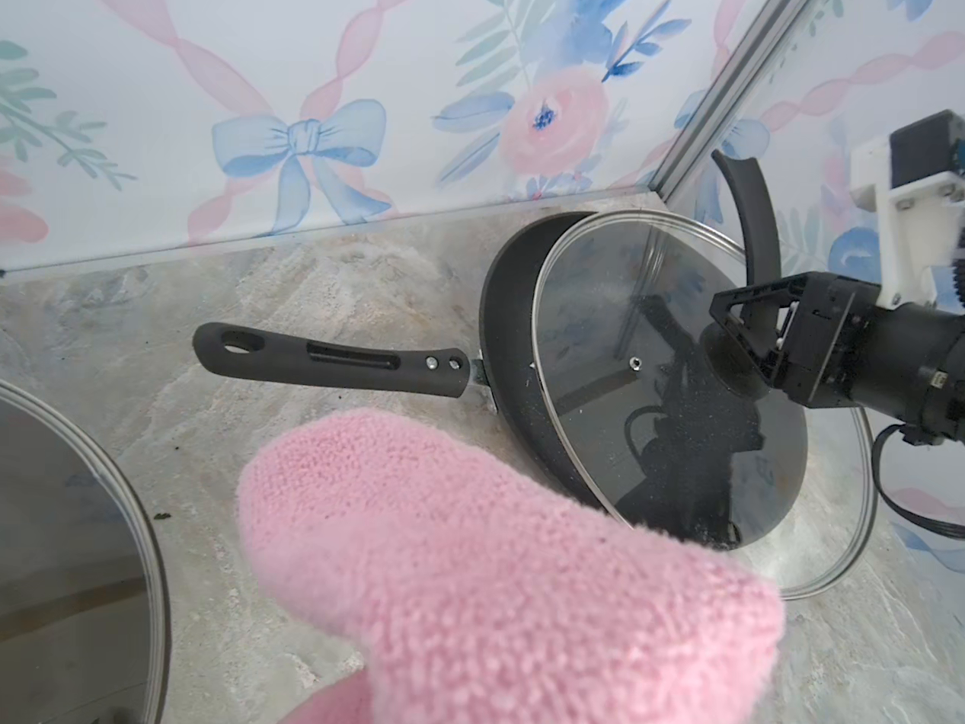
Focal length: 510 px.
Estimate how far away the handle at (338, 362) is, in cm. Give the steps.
Real size ~ 16.6 cm
Edges: (192, 346), (469, 377)
Size in the image = sqrt((469 - 192)**2 + (377 - 346)**2) = 279 px
Depth = focal length * real size / size in the image = 510 * 16.6 / 279 = 30.3 cm
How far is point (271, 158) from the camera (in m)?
0.432
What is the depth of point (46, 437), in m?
0.264
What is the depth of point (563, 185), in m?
0.659
